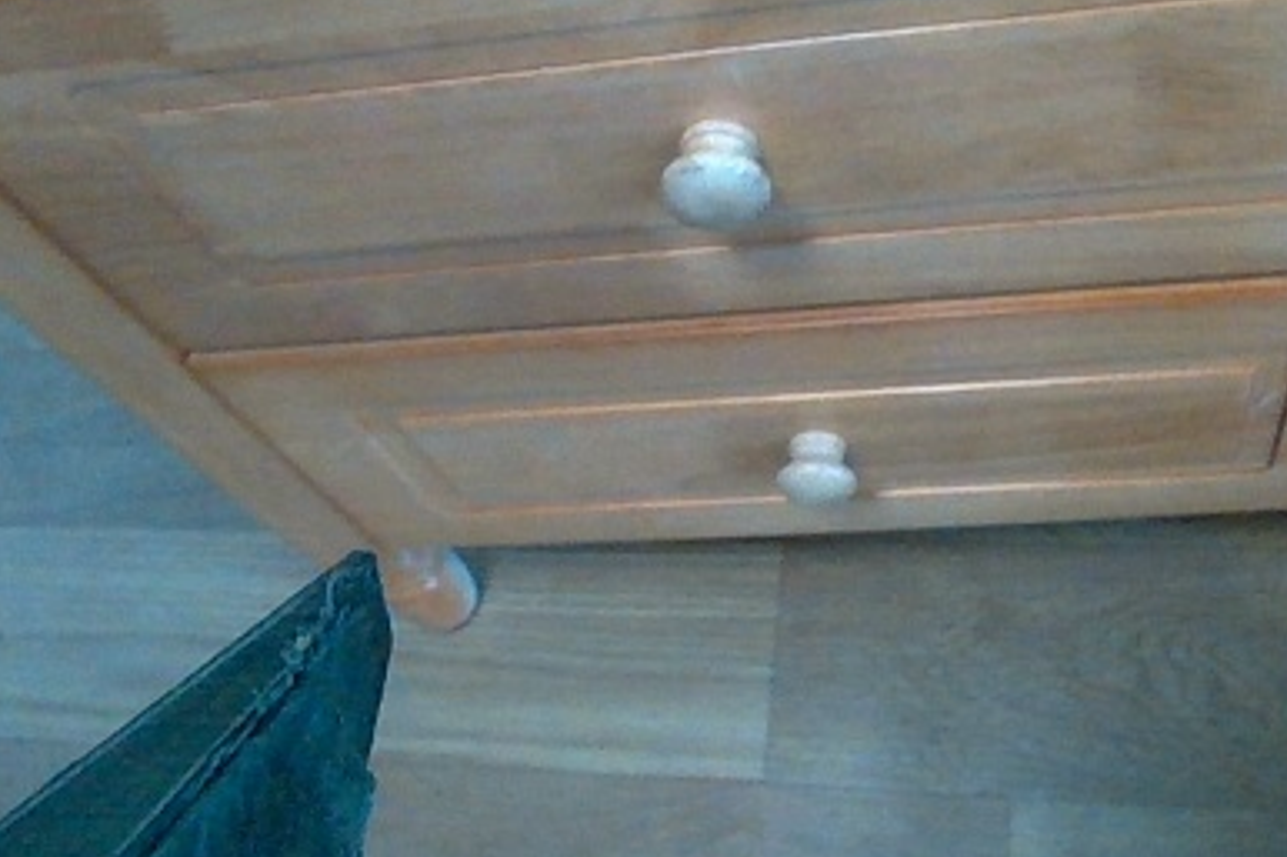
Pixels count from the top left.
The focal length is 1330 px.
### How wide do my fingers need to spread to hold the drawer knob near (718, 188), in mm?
roughly 23 mm

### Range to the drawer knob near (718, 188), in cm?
roughly 29.6 cm

